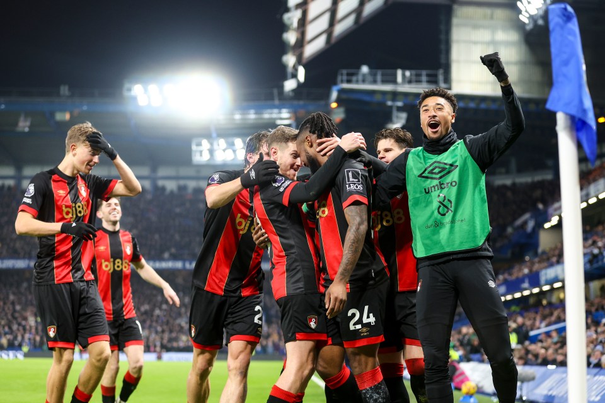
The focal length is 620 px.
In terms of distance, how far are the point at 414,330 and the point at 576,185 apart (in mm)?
2168

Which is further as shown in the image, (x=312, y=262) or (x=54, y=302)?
(x=54, y=302)

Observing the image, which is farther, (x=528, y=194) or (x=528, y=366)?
(x=528, y=194)

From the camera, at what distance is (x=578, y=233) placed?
325cm

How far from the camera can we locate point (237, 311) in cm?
553

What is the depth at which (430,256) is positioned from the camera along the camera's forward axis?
4.44 meters

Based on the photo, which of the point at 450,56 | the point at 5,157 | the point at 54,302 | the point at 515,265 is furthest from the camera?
the point at 5,157

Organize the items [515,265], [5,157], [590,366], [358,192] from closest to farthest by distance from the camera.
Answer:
1. [358,192]
2. [590,366]
3. [515,265]
4. [5,157]

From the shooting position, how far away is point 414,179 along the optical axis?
4.58 m

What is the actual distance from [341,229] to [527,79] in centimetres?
2436

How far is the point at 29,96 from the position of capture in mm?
38906

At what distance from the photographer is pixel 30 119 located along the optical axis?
37344mm

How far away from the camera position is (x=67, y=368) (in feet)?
19.0

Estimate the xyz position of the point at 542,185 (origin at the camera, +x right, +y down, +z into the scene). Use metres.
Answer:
(13.70, -0.92, 35.38)

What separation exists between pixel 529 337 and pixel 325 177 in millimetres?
17612

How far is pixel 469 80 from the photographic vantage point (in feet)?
85.3

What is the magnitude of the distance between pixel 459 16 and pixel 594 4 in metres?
5.52

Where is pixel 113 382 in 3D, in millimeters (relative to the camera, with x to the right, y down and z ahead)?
(-2393, 2289, 7844)

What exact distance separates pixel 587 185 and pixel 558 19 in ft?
88.2

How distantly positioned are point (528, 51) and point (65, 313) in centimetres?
2496

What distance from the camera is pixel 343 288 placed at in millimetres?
4156

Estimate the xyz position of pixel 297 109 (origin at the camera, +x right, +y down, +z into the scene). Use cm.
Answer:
(-30, -512, 3469)

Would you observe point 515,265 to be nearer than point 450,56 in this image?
No
